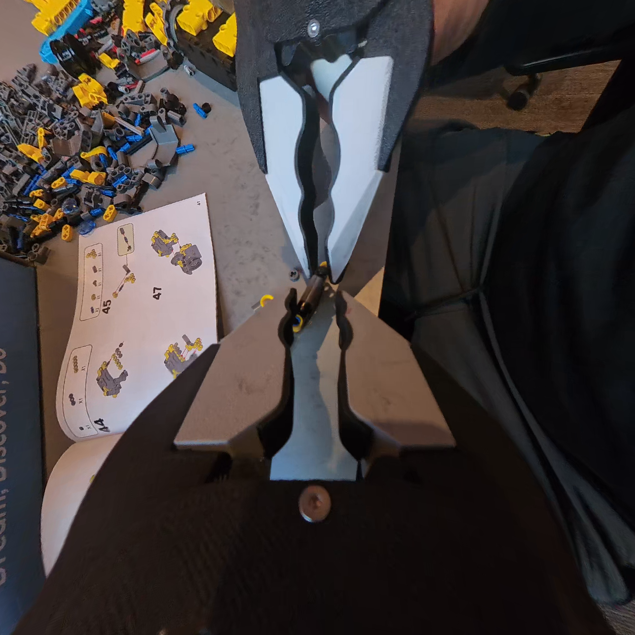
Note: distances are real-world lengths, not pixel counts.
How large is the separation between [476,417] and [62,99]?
0.45 meters

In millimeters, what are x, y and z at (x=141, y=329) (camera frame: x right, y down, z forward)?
(-134, 9, 202)

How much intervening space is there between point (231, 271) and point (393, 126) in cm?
14.7

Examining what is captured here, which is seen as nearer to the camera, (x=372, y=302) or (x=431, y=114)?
(x=372, y=302)

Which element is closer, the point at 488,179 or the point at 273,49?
the point at 273,49

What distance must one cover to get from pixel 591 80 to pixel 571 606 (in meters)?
1.48

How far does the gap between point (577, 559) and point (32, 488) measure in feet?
1.35

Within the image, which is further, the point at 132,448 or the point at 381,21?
the point at 381,21

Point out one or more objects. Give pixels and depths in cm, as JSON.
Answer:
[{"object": "dark blue box", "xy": [17, 378], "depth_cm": 20.2}, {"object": "open instruction booklet", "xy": [144, 275], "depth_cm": 22.1}]

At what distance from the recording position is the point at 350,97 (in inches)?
4.65

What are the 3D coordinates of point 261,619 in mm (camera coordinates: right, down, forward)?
(-8, 43, 38)

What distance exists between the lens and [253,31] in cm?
12.4

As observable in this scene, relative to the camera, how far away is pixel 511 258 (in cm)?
23.2

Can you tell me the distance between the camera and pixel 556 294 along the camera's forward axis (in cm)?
18.9

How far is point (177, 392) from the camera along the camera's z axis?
76mm

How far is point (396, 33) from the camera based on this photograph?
104 mm

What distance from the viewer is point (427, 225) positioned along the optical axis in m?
0.27

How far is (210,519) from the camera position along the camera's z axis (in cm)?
4.7
